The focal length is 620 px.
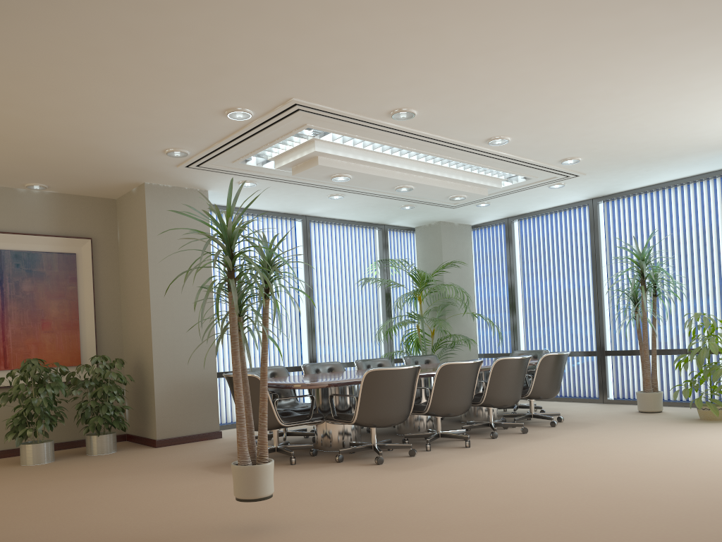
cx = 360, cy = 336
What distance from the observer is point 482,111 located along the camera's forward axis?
544cm

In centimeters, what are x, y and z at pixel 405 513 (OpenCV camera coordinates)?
(28, 110, 389)

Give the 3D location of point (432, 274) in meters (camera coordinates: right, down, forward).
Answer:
(1.13, -0.98, 9.78)

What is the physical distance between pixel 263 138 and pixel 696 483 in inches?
181

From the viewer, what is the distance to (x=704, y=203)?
8.20 m

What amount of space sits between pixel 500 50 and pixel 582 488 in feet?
10.1

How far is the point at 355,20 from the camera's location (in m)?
3.79

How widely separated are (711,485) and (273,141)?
4639 mm

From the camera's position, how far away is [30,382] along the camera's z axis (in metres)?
6.52

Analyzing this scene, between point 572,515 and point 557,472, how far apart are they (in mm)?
1185

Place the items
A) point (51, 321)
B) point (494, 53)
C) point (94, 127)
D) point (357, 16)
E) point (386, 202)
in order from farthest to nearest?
point (386, 202) > point (51, 321) > point (94, 127) > point (494, 53) > point (357, 16)

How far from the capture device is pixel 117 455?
22.0 feet

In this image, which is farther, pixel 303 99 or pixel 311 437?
pixel 311 437

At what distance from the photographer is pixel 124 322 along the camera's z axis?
7.77 metres

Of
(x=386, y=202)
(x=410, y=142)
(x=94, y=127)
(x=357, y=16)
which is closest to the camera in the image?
(x=357, y=16)

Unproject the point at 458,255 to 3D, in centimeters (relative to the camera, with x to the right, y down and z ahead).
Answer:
(167, -139, 1065)

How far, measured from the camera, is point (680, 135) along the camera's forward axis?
6406 mm

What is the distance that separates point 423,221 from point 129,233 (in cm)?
480

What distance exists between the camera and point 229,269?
3.56 meters

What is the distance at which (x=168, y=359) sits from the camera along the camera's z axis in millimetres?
7236

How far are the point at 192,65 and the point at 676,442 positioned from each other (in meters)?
5.22

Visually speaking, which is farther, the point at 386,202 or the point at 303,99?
the point at 386,202

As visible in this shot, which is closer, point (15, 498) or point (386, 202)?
point (15, 498)
